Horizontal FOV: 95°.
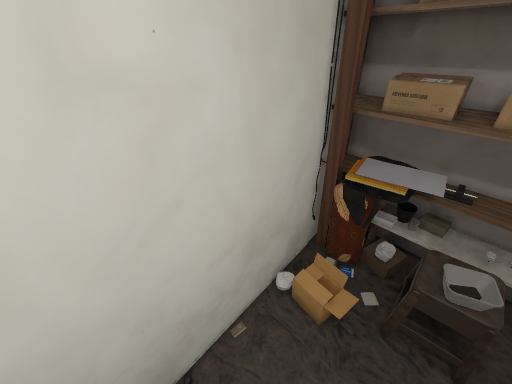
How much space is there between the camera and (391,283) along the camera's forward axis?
1546mm

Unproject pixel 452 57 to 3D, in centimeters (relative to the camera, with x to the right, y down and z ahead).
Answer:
(95.9, -65.6, 114.3)

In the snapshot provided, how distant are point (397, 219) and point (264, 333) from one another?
1.112 m

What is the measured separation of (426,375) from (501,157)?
113.6cm

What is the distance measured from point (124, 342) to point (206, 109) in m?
0.856

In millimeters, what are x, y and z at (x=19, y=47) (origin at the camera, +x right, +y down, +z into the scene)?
(-414, -253, 410)

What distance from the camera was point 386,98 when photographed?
3.852 feet

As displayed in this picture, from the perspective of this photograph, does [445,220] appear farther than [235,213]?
Yes

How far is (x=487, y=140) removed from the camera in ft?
3.869

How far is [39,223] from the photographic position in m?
0.522

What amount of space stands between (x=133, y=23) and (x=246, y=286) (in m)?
1.273

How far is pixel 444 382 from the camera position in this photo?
1.113 metres

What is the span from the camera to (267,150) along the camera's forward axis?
104.8 centimetres

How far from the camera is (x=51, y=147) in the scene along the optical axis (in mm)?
491

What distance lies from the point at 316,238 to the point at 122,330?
1399 mm

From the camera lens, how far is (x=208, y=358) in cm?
124.3

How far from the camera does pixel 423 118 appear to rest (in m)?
1.089

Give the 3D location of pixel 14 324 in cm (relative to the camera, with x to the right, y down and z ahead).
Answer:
(-57.4, 31.5, 55.6)

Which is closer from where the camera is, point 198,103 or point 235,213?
point 198,103

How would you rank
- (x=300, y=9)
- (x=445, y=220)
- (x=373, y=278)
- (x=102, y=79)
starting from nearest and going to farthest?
(x=102, y=79)
(x=300, y=9)
(x=445, y=220)
(x=373, y=278)

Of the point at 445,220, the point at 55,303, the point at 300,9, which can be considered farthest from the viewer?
the point at 445,220

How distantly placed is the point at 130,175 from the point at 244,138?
1.432 feet

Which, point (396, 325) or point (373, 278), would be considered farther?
point (373, 278)
